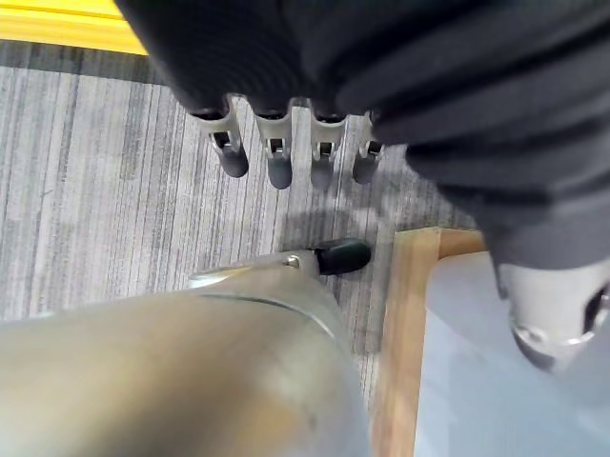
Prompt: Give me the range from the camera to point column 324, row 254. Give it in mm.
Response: 578

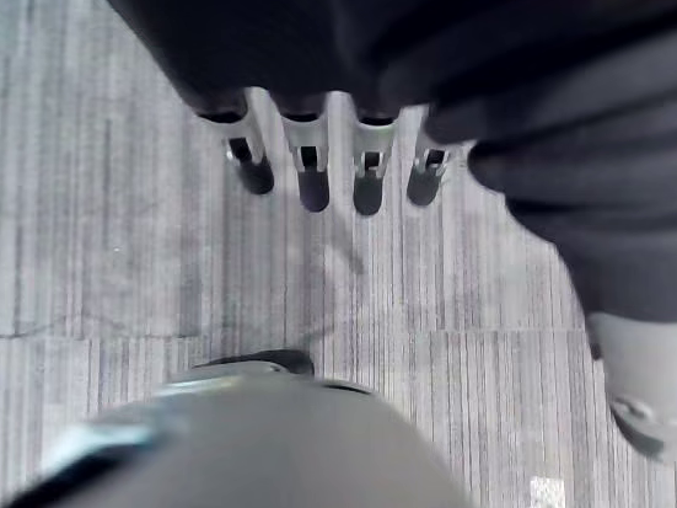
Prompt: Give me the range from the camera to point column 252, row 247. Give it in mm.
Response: 568

